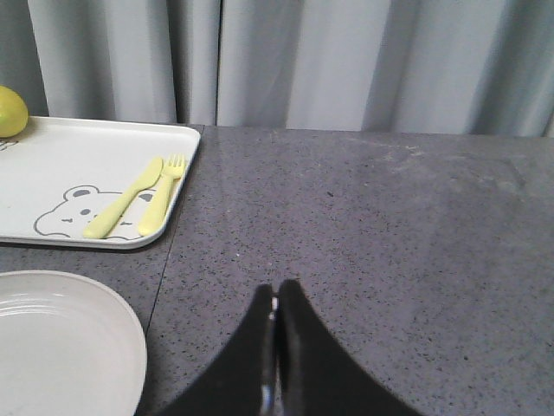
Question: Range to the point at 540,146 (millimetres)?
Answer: It's about 666 mm away.

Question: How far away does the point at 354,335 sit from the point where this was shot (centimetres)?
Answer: Looks like 33.2 cm.

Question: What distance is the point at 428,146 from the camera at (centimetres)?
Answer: Approximately 64.4 cm.

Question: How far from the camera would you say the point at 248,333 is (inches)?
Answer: 3.4 in or so.

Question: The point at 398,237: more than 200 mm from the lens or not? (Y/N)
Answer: Y

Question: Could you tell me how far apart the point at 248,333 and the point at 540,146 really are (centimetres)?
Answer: About 72.2 cm.

